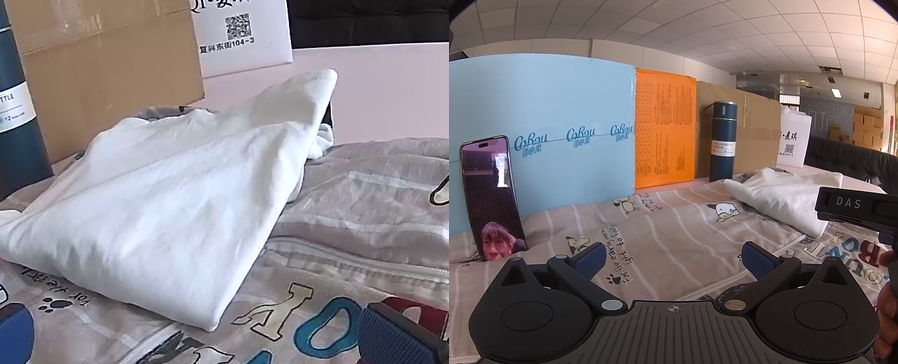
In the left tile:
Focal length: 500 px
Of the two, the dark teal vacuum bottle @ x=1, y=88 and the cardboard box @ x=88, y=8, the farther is the cardboard box.
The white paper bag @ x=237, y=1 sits 33.6in from the camera.
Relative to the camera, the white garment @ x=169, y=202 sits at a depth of 12.4in.
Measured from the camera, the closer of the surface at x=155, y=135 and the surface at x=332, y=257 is the surface at x=332, y=257.
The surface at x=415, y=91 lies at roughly 24.6in from the camera.
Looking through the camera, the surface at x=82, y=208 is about 12.0in away.
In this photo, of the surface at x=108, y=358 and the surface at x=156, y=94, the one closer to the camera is the surface at x=108, y=358.
